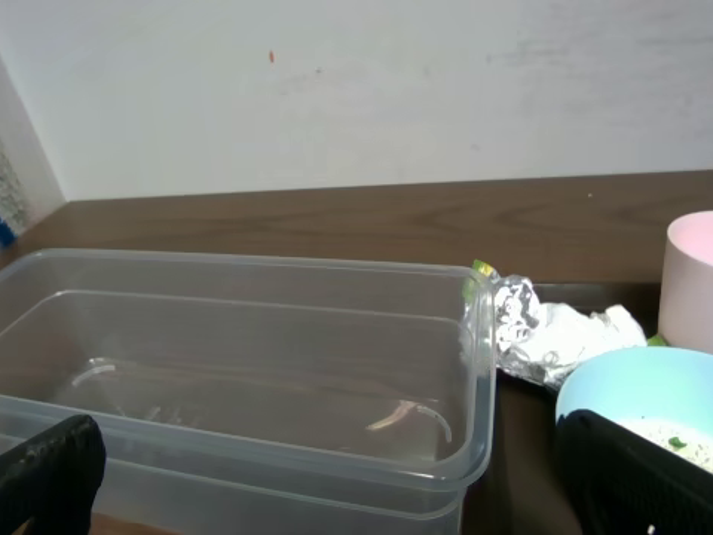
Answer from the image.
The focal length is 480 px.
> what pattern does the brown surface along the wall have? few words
dark wood grain
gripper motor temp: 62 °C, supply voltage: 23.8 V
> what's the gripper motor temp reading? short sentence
The gripper motor temperature reads 62 °C.
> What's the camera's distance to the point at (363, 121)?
58.5 cm
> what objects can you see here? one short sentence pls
There's a clear plastic container, crumpled foil, a pink cup, a light blue bowl and two black gripper fingers on or above a dark wood surface.
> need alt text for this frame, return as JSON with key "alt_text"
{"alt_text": "Wrist camera view of an empty-looking clear plastic container beside crumpled foil, a pink cup and a light blue bowl"}
